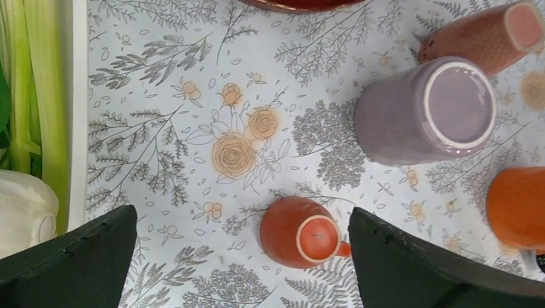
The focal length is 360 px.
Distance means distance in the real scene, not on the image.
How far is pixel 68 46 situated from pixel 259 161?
0.177 metres

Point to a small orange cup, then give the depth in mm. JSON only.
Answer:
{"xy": [302, 231], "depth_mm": 283}

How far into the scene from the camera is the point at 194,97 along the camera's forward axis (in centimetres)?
32.1

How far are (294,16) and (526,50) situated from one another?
0.202m

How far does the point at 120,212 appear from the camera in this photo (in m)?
0.130

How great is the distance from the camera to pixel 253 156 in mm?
333

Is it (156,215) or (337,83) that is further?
(337,83)

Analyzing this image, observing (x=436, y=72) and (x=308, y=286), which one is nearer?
(x=436, y=72)

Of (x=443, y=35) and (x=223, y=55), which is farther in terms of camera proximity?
(x=443, y=35)

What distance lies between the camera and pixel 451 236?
0.392 metres

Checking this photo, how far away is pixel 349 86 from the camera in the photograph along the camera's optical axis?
0.370 meters

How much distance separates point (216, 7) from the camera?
0.335 m

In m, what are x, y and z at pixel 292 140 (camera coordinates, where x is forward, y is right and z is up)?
(0.346, 0.018, 0.013)

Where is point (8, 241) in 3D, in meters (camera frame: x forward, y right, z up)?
(0.188, -0.148, -0.049)

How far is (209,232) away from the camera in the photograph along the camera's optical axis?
31.4 centimetres

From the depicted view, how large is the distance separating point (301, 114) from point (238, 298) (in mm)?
180

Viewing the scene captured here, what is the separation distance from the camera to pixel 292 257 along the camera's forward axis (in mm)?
290

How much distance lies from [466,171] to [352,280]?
0.176m
